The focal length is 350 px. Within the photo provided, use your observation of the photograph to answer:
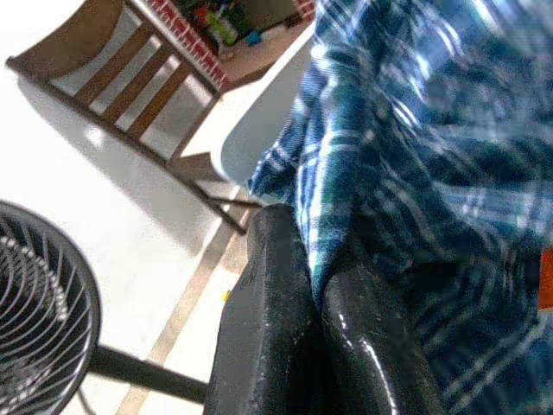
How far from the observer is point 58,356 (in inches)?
14.33

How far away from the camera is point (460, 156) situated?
0.090 m

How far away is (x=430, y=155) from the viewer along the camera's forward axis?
0.091 metres

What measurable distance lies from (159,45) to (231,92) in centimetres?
30.8

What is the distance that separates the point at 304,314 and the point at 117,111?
1085mm

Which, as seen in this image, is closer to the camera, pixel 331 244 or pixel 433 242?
pixel 331 244

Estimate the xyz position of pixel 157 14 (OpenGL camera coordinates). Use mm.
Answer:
(-400, 627, -1134)

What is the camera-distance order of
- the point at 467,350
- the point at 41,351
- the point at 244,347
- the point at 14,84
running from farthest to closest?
the point at 14,84, the point at 41,351, the point at 467,350, the point at 244,347

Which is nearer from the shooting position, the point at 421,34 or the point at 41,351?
the point at 421,34

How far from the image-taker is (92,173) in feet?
3.285

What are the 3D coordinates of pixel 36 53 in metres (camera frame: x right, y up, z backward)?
(-0.629, 0.395, -0.896)

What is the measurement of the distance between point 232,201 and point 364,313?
1.056 meters

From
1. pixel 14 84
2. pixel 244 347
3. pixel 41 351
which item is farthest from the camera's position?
pixel 14 84

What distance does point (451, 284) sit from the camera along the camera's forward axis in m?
0.091

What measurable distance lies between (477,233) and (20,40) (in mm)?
1170

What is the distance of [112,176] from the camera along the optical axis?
1039 millimetres

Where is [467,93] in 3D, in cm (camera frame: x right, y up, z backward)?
(5.1, 3.1, -9.5)

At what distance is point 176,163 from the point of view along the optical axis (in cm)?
100.1

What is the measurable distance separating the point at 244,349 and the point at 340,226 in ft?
0.088

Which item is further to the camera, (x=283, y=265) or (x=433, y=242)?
(x=433, y=242)

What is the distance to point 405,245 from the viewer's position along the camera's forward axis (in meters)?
0.088

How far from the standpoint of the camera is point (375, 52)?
0.332 feet

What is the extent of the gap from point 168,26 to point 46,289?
3.476 ft
